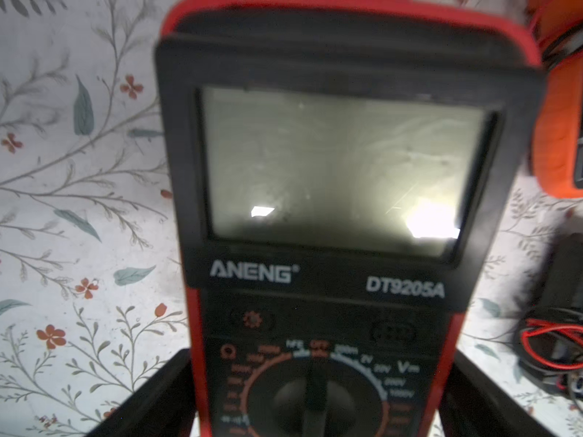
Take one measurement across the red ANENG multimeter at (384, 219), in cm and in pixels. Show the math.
True size ≈ 7.7 cm
Opposite edges: (176, 219), (500, 219)
Size in the image = 500 − 176 = 324 px
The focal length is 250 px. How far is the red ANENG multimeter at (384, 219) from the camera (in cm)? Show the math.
Distance from the camera = focal length × true size ÷ size in the image = 250 × 7.7 ÷ 324 = 5.9 cm
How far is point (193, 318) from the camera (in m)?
0.07
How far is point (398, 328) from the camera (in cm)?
6.6
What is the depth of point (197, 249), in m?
0.06
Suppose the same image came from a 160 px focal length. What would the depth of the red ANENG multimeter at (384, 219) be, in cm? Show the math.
Distance from the camera = focal length × true size ÷ size in the image = 160 × 7.7 ÷ 324 = 3.8 cm
